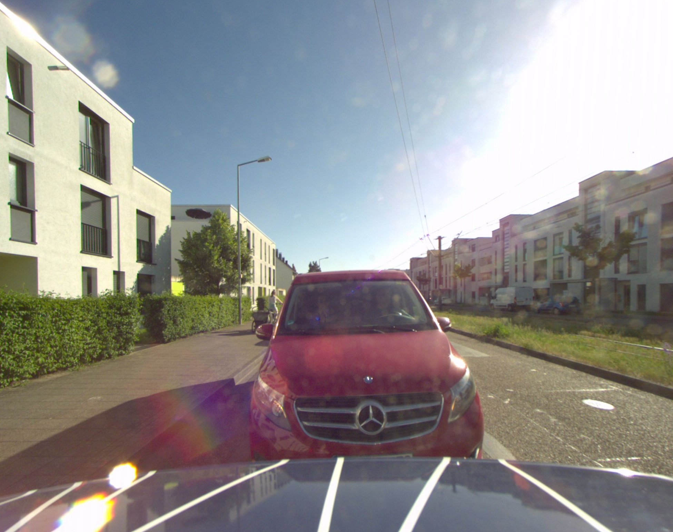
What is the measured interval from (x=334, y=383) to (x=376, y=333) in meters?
1.82

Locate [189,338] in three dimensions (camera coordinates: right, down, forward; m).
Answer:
(-5.36, 2.68, 11.35)

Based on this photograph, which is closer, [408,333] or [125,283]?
[408,333]

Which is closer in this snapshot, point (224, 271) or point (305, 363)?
point (305, 363)

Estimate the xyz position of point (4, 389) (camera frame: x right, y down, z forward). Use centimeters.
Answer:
(-527, 197, 488)

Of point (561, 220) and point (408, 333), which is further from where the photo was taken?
point (561, 220)

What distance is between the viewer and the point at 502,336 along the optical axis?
9464mm

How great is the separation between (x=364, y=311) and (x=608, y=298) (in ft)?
99.1

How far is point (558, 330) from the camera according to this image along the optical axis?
43.9 feet

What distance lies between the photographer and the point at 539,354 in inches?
285

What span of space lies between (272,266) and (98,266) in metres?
30.8

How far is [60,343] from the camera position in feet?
19.2

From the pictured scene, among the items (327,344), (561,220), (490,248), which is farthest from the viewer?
(490,248)

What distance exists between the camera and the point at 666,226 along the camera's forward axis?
80.1 ft

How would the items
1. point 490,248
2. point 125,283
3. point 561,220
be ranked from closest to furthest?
point 125,283, point 561,220, point 490,248

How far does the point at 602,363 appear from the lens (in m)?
5.75

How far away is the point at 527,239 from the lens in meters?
41.9

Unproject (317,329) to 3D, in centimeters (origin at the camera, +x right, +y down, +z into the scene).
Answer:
(-25, 86, 417)

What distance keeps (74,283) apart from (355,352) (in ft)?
39.5

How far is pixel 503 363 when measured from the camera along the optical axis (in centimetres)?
698

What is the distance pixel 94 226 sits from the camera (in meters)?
12.1

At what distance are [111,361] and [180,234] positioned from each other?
59.2 feet

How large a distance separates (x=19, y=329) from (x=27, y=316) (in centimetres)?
23
